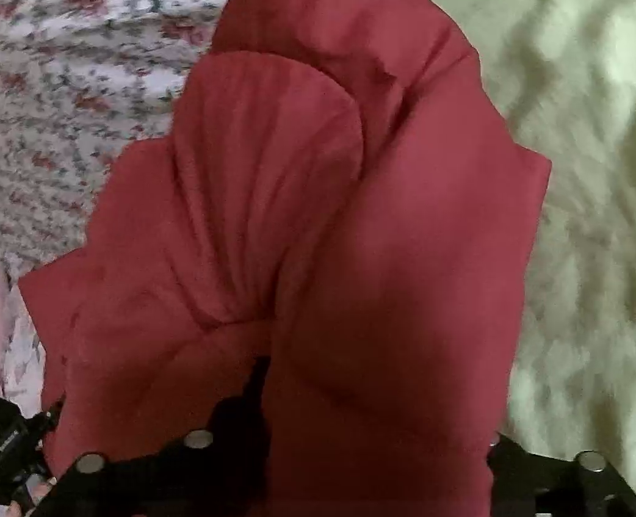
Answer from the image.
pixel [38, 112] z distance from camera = 34.2 cm
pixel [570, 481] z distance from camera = 5.9 cm
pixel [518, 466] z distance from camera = 6.5 cm
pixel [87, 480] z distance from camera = 6.2 cm
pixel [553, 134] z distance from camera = 13.3 cm
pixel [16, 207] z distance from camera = 49.5 cm
